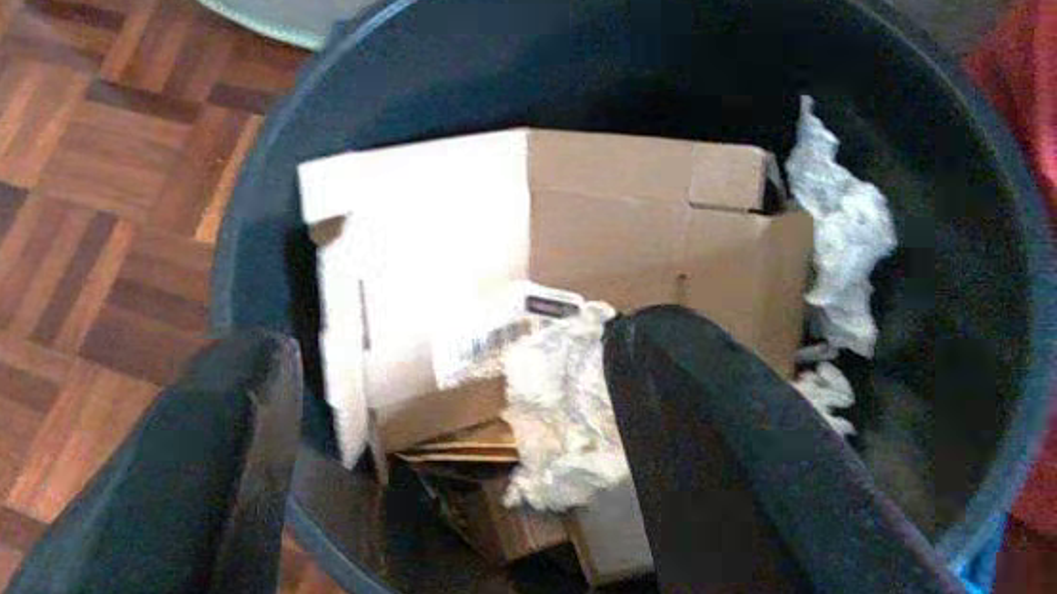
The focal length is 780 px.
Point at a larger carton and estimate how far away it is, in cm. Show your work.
Position in the image: (623, 221)
Edges: (323, 312), (811, 239)
Size in pixels = √((811 - 323)² + (312 - 239)²) = 493 px
True size ≈ 21.5 cm
Distance from the camera = focal length · true size / size in pixels = 780 · 21.5 / 493 = 34.0 cm
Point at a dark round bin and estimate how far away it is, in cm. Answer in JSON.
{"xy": [635, 42], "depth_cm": 36.2}
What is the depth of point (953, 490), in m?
0.252
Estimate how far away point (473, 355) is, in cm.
38.4
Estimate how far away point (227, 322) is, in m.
0.288
